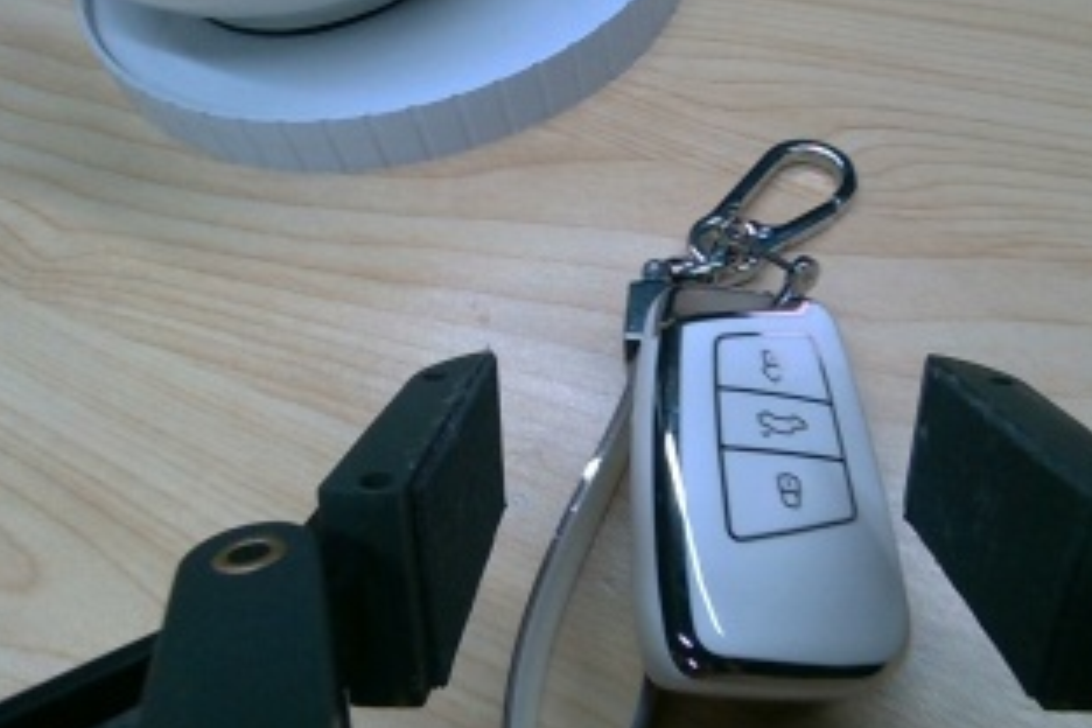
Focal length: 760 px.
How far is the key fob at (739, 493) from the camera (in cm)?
10.2
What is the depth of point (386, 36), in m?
0.184
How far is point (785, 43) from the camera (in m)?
0.195
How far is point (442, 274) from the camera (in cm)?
16.3
